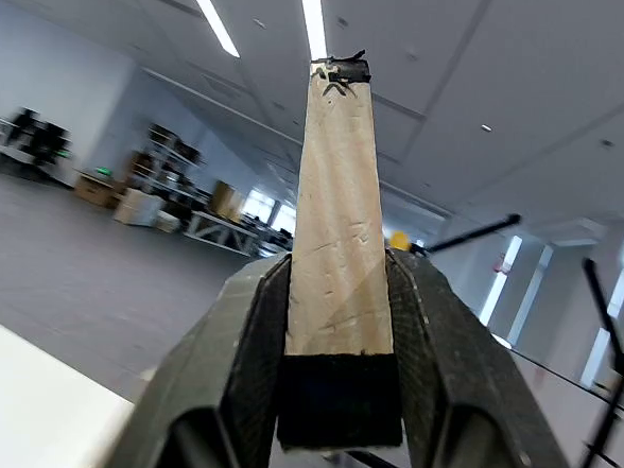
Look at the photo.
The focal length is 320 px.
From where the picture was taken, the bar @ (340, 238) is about 9.3 cm away.
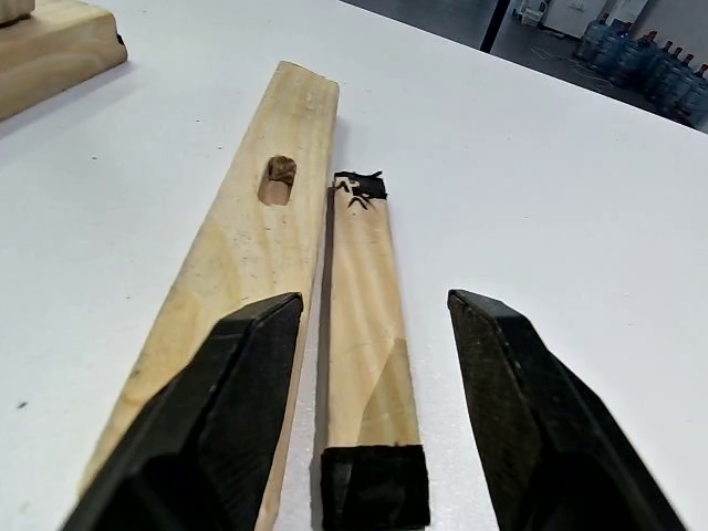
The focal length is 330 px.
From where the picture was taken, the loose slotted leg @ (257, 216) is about 12.5 cm away.
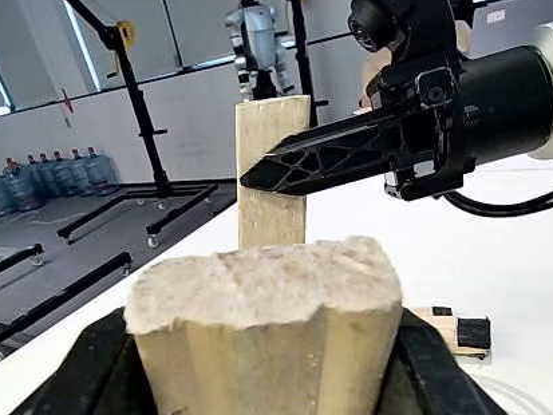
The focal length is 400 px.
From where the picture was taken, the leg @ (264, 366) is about 6.1 cm away.
